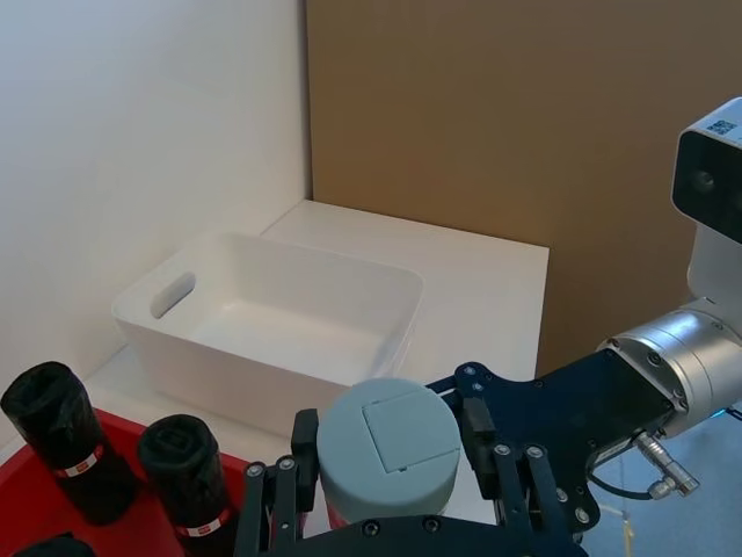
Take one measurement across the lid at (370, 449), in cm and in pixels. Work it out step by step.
Physical size ≈ 5.0 cm
Edge pixels: (319, 455), (459, 441)
Size in the image = √((459 - 319)² + (455 - 441)²) = 141 px
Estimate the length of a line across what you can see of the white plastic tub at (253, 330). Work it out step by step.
Physical size ≈ 22.0 cm
Edge pixels: (239, 420), (280, 244)
Size in the image = √((280 - 239)² + (420 - 244)²) = 181 px
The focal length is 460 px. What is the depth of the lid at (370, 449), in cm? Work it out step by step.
Distance from the camera = focal length · physical size / size in the image = 460 · 5.0 / 141 = 16.3 cm
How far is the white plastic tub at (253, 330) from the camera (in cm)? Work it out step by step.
Distance from the camera = focal length · physical size / size in the image = 460 · 22.0 / 181 = 55.9 cm
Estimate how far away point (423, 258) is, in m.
0.775
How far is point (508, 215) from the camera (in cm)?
81.4
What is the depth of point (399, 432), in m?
0.165
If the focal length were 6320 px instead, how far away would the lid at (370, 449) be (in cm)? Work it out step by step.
Distance from the camera = focal length · physical size / size in the image = 6320 · 5.0 / 141 = 224.1 cm
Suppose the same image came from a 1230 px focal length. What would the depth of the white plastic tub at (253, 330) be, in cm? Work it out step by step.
Distance from the camera = focal length · physical size / size in the image = 1230 · 22.0 / 181 = 149.5 cm
